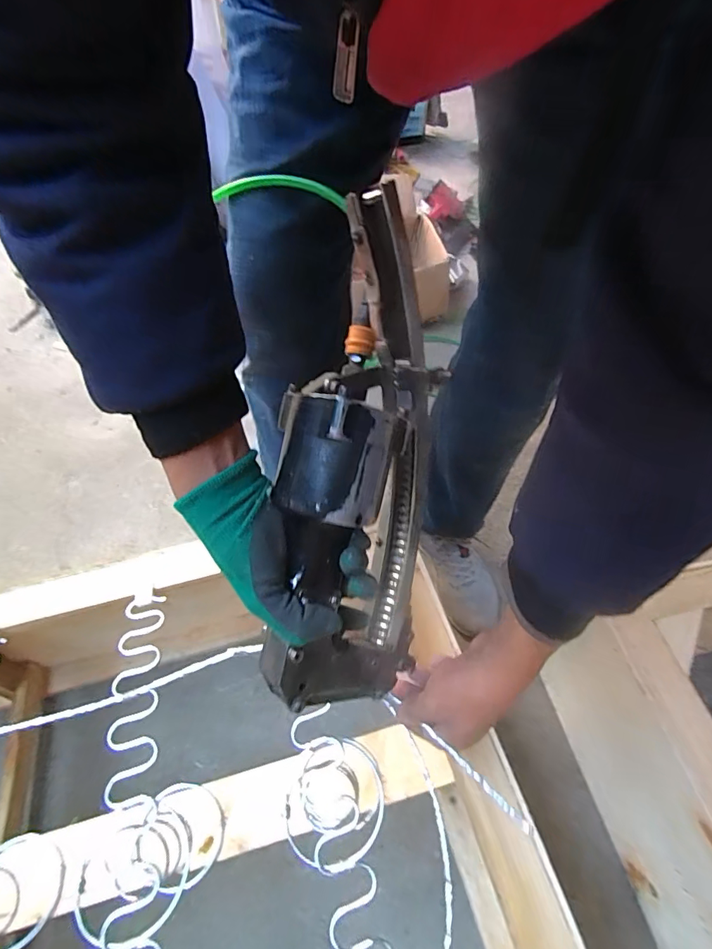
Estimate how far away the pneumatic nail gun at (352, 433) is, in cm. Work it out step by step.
Opposite edges: (389, 180), (322, 703)
Physical size ≈ 43.3 cm
Apparent size = √((389 - 322)² + (703 - 180)²) = 527 px
Focal length ≈ 460 px
Distance from the camera = focal length × physical size / apparent size = 460 × 43.3 / 527 = 37.8 cm
